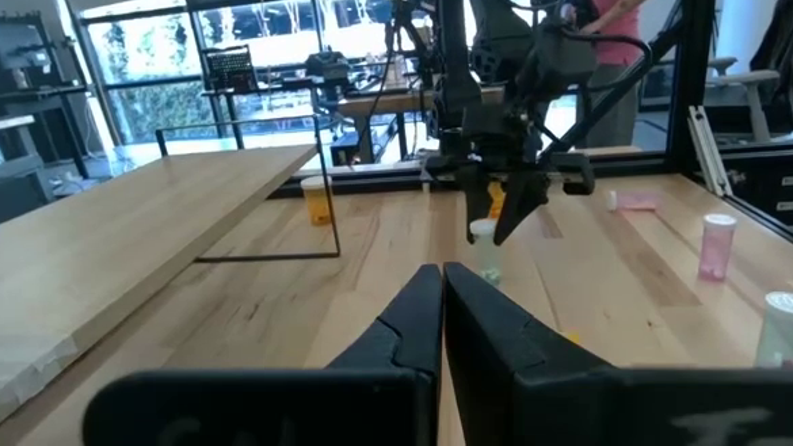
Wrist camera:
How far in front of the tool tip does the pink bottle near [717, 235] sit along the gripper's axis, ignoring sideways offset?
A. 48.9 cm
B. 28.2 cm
B
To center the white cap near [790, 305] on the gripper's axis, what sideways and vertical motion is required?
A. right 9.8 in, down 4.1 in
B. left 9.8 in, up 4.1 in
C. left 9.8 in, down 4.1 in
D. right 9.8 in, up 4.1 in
A
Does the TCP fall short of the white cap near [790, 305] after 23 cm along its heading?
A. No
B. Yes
A
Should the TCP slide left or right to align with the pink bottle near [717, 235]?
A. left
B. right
B
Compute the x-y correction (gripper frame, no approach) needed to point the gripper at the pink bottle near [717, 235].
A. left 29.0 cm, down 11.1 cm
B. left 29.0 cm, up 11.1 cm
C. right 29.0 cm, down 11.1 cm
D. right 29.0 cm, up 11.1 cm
C
